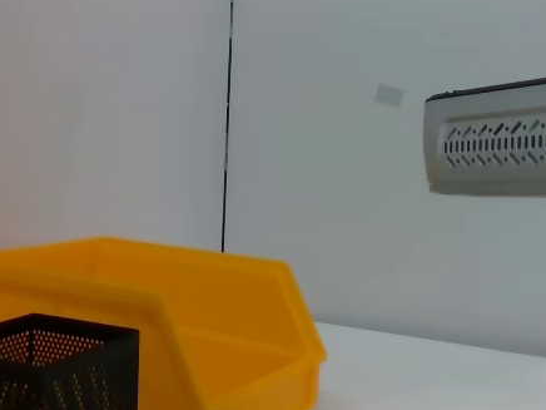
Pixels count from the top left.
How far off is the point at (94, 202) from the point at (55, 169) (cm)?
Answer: 6.1
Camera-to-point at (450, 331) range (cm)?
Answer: 82.6
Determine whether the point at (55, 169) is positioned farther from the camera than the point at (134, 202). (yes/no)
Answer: No
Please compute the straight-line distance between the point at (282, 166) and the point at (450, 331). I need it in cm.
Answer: 26.1
